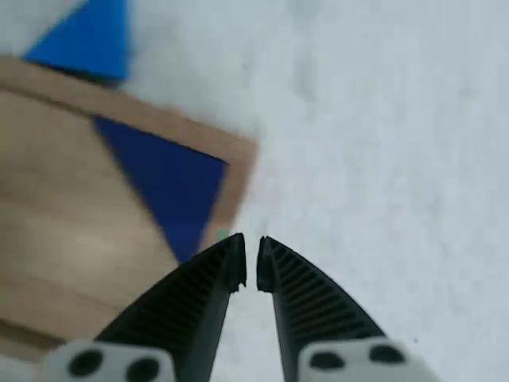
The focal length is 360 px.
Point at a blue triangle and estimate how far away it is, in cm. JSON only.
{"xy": [176, 178], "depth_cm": 13.0}
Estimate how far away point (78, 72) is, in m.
0.12
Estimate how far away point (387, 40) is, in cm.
13.2
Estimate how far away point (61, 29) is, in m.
0.11
